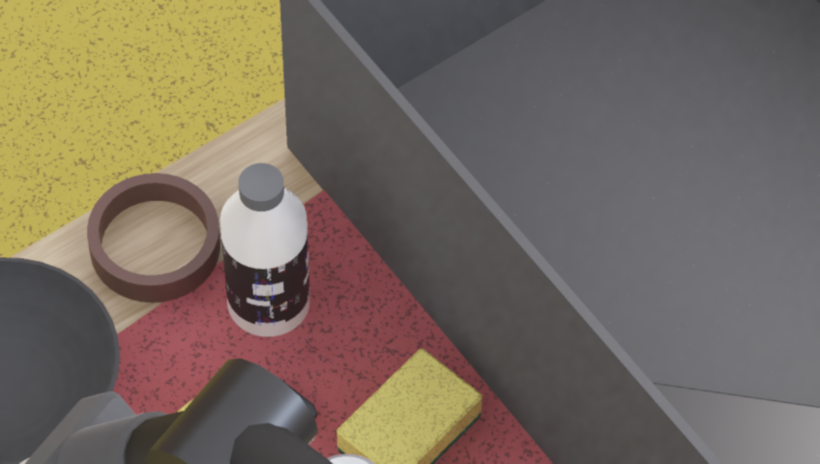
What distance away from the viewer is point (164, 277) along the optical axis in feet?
6.938

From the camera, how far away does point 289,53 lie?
208.9 centimetres

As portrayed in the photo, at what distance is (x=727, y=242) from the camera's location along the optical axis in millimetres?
2160

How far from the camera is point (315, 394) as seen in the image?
2.095 meters

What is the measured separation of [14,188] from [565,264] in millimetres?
912

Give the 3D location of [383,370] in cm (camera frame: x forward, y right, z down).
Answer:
(210.5, -1.8, 9.6)

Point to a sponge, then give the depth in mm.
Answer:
[412,415], 2053 mm

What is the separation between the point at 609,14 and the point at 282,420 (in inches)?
26.17

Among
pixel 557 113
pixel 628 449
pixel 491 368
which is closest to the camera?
pixel 628 449

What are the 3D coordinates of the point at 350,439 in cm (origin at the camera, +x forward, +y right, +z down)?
(204.3, -4.0, 13.9)

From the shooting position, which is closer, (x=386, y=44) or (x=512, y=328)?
(x=512, y=328)

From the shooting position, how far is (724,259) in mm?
2153

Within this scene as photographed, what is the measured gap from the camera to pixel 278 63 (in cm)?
299.5

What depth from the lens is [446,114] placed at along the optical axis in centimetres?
221.5

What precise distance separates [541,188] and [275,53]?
862 mm

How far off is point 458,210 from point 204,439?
34.5 cm

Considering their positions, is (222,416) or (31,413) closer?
(222,416)

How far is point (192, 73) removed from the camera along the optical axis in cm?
298.8
